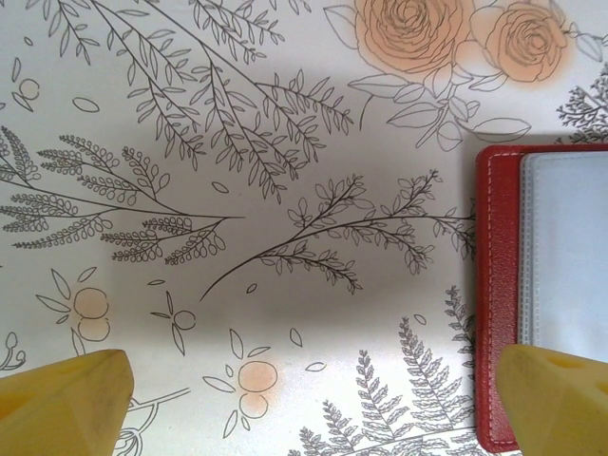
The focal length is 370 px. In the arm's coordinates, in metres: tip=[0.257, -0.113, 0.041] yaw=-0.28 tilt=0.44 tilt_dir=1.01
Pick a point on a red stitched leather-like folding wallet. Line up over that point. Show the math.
Red stitched leather-like folding wallet: at (499, 161)
Where the gripper would land: (302, 329)
Offset right in the picture ≈ 0.063 m
Offset up in the picture ≈ 0.053 m
Picture right, in the arm's axes = (cos(yaw), sin(yaw)) = (cos(-0.28), sin(-0.28)) = (0.961, -0.276)
Picture up, in the arm's axes = (-sin(yaw), cos(yaw)) = (0.276, 0.961)
Move = offset right × picture right + offset up × picture up = 0.063 × (0.961, -0.276) + 0.053 × (0.276, 0.961) = (0.075, 0.034) m
Target = tip + move = (0.257, -0.113) + (0.075, 0.034) = (0.332, -0.079) m
Distance to move = √(0.075² + 0.034²) = 0.082 m
Already lined up (within 0.02 m)? 0.082 ≥ 0.02, so no
